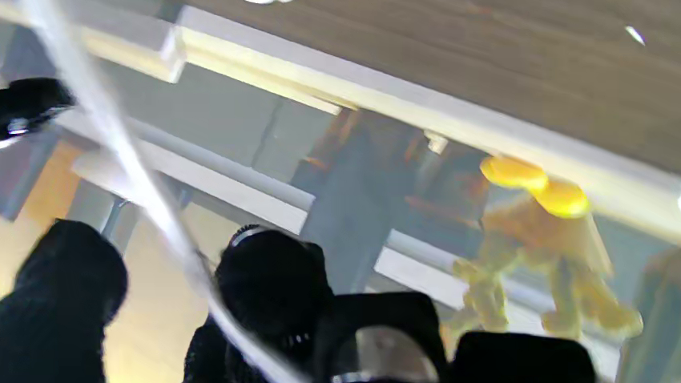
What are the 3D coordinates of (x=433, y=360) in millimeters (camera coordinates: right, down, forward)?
(13, 25, 64)

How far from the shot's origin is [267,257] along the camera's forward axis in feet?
0.296

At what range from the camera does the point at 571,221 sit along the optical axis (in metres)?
0.383

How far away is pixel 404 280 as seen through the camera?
1.347 feet

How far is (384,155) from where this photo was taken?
0.428m

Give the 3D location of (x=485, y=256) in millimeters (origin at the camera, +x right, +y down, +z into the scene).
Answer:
(127, 58, 397)

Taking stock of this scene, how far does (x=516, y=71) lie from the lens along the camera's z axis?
0.282 metres

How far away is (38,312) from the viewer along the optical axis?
0.193ft

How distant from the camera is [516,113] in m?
0.339

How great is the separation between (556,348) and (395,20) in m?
0.253

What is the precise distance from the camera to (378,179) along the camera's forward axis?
1.408 feet

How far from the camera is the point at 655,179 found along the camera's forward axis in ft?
1.090

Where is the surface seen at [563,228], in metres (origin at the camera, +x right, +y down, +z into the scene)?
(0.185, 0.032, 0.384)
